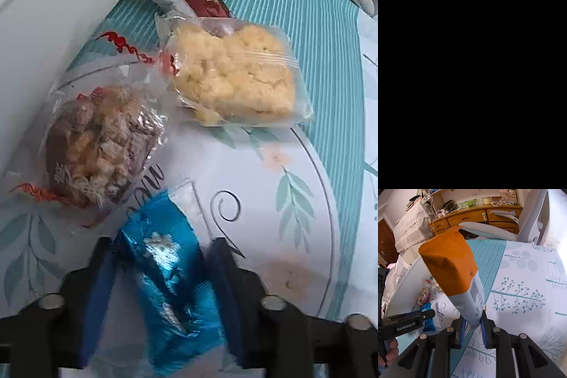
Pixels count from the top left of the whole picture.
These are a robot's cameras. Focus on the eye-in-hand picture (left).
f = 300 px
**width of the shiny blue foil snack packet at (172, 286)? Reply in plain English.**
The shiny blue foil snack packet at (172, 286) measures 28 millimetres across.

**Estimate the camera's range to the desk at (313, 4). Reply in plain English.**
The distance from the camera to the desk at (313, 4) is 223 millimetres.

